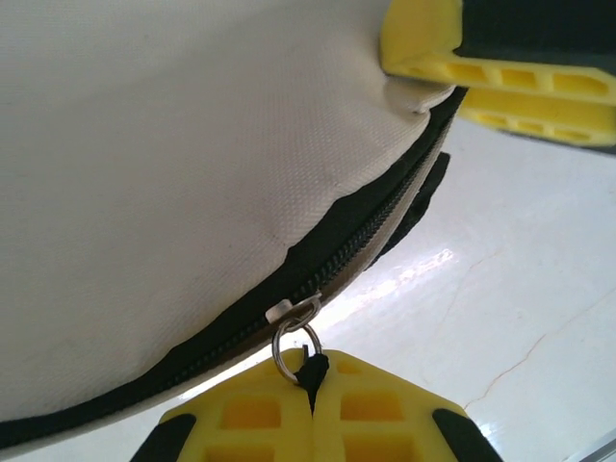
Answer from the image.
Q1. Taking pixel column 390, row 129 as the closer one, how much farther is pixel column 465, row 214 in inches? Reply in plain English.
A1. With pixel column 390, row 129 set to zero depth, pixel column 465, row 214 sits at 3.7 inches.

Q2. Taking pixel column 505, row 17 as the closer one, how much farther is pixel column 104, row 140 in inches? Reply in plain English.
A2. With pixel column 505, row 17 set to zero depth, pixel column 104, row 140 sits at 1.6 inches.

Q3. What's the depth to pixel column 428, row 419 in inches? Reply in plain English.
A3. Measured from the camera, pixel column 428, row 419 is 2.4 inches away.

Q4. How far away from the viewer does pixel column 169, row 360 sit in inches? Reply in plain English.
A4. Pixel column 169, row 360 has a depth from the camera of 3.0 inches.

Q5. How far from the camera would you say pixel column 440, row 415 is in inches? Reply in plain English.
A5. The distance from the camera to pixel column 440, row 415 is 2.4 inches.

